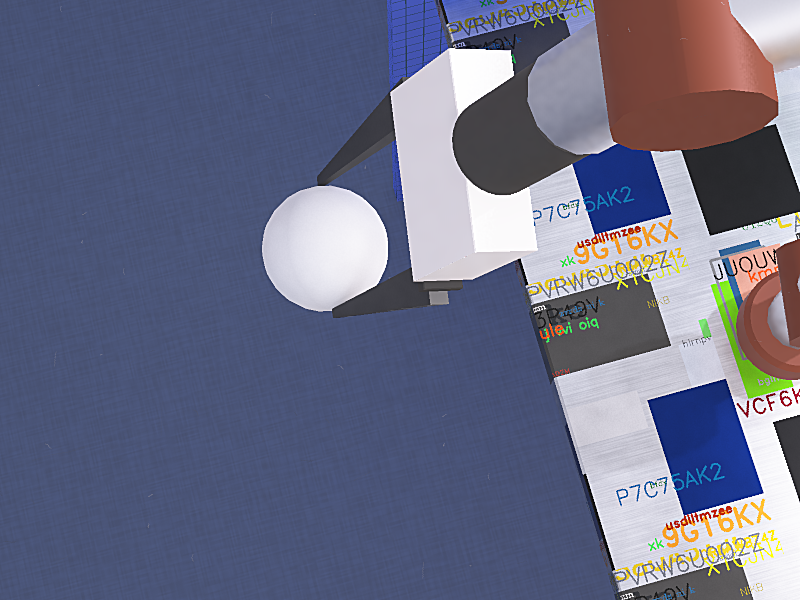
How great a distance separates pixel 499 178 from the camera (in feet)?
2.117

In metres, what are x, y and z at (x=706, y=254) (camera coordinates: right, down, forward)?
(0.225, -0.033, 1.164)

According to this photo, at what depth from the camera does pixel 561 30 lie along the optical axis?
3.964ft

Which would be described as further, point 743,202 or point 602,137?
point 743,202

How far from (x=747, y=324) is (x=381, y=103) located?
45.3 centimetres

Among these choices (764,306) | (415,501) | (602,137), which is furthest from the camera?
(415,501)

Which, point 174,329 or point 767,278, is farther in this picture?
point 174,329

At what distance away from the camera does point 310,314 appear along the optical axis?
200.9 cm

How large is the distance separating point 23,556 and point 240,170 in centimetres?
55.8

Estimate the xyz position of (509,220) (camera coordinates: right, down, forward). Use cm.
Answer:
(4.6, -3.4, 66.7)

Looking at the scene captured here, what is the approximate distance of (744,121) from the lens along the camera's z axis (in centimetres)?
54.4

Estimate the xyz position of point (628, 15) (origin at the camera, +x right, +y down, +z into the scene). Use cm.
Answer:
(7.6, -9.5, 52.9)

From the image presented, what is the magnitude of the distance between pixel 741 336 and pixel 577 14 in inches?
10.99

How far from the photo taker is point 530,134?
608 millimetres

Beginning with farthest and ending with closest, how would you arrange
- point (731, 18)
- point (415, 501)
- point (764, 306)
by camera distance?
point (415, 501)
point (764, 306)
point (731, 18)

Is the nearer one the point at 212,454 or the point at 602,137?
the point at 602,137

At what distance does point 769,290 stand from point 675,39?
2.073 feet

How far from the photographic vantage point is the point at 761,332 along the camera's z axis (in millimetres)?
1113

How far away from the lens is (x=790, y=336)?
3.385 ft

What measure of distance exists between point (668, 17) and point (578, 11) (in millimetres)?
705

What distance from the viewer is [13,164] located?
2.061 m

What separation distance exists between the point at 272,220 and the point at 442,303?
0.464ft

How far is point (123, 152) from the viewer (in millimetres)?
2064
